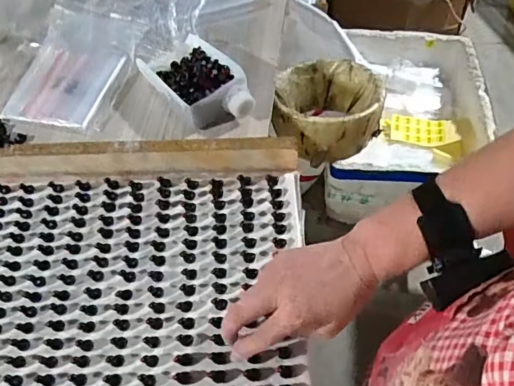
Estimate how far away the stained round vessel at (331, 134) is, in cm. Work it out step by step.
Edge pixels: (271, 111), (382, 111)
Physical size: about 18.2 cm
Apparent size = 382 - 271 = 111 px
Focal length: about 480 px
Depth = focal length * physical size / apparent size = 480 * 18.2 / 111 = 78.7 cm
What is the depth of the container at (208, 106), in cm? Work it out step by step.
Edge pixels: (136, 62), (253, 107)
Physical size: about 18.3 cm
Apparent size = sqrt((253 - 136)^2 + (107 - 62)^2) = 125 px
Depth = focal length * physical size / apparent size = 480 * 18.3 / 125 = 70.3 cm
